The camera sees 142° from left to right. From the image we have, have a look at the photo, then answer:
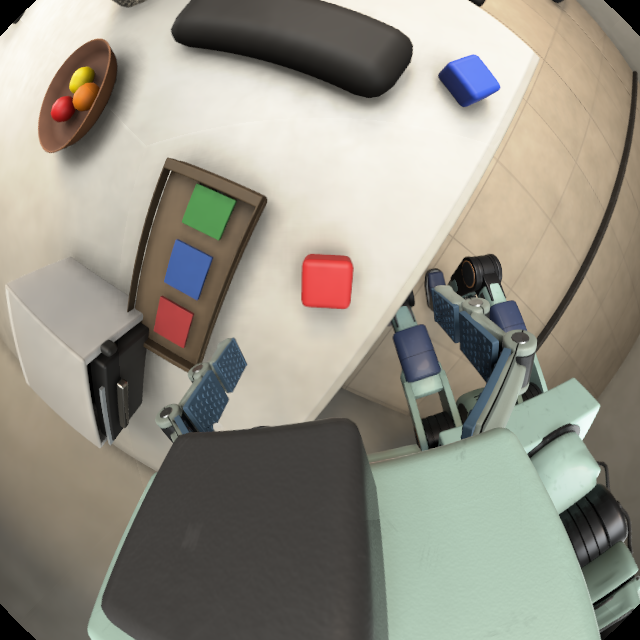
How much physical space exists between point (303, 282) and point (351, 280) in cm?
4.6

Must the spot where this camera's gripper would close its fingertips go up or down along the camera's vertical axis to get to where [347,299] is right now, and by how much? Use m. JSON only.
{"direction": "up", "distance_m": 0.026}

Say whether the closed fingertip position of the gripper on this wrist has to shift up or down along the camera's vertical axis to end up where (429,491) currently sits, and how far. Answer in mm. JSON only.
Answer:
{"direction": "down", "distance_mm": 24}

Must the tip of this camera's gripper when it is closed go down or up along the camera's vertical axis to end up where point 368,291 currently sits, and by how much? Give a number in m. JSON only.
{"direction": "up", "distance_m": 0.038}

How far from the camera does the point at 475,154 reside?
21.1 centimetres

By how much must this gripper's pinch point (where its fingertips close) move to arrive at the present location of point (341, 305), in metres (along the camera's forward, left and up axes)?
(0.082, -0.012, 0.020)

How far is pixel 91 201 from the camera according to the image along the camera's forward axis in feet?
0.79

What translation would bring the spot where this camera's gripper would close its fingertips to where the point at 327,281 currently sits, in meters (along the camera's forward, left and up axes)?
(0.072, 0.002, 0.043)

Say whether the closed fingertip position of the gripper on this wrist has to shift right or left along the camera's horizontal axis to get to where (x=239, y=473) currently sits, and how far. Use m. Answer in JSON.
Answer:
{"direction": "left", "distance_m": 0.019}

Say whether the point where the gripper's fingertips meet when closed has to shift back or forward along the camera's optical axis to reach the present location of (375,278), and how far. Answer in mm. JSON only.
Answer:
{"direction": "forward", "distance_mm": 109}

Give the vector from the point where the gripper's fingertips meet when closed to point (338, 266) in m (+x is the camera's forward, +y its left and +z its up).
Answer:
(0.065, -0.008, 0.056)

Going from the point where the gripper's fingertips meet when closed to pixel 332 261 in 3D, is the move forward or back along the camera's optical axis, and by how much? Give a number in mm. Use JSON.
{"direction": "forward", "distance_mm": 66}

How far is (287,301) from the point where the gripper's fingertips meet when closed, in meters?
0.14

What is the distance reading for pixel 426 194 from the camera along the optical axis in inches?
9.35

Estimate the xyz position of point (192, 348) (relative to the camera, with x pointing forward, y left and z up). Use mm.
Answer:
(307, 167, -37)

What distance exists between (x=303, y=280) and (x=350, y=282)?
0.149ft

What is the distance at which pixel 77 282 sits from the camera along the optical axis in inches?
9.76

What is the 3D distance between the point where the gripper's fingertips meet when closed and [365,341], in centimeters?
15.4

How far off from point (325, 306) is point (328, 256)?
0.05 metres

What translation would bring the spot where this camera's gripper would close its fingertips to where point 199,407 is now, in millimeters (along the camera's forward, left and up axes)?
(-51, 73, -40)
